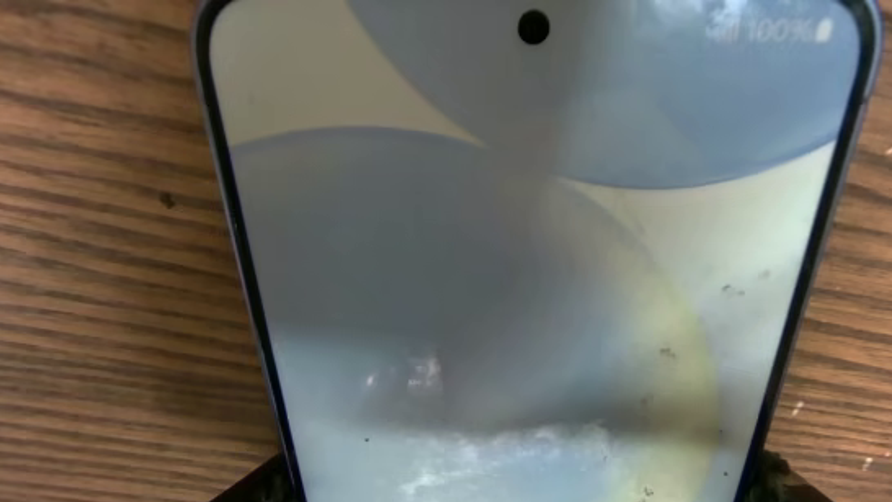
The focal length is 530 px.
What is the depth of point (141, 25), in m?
0.06
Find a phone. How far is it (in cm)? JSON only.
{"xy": [535, 174], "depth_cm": 6.5}
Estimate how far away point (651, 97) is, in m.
0.06
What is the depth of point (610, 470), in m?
0.09
